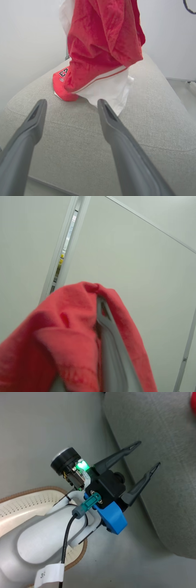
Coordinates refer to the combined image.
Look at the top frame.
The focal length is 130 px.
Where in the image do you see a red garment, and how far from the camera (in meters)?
(103, 41), 0.216 meters

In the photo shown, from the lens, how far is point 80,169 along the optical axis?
0.319 m

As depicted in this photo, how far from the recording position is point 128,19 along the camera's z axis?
20.4 cm

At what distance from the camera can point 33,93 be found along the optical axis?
0.392m

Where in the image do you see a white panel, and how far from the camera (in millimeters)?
(111, 92), 300 millimeters

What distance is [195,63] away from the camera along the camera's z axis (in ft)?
4.351

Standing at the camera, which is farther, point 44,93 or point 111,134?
point 44,93

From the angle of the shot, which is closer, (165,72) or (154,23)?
(154,23)

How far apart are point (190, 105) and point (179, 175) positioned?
1052 millimetres

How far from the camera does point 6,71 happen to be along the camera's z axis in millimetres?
644

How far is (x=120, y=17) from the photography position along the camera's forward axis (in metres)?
0.185

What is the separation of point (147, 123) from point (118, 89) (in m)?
0.103

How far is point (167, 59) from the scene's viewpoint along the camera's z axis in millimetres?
1326

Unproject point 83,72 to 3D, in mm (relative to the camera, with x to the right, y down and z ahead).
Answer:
(-30, -51, 265)

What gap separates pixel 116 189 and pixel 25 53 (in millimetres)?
837

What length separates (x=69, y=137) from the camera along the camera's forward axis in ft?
0.996

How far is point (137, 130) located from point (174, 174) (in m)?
0.105

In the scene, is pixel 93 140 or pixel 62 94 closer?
pixel 93 140

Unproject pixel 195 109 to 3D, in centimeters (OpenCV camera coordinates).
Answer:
(73.8, 8.5, 112.0)

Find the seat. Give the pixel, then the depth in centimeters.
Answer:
(92, 141), 29.7 centimeters
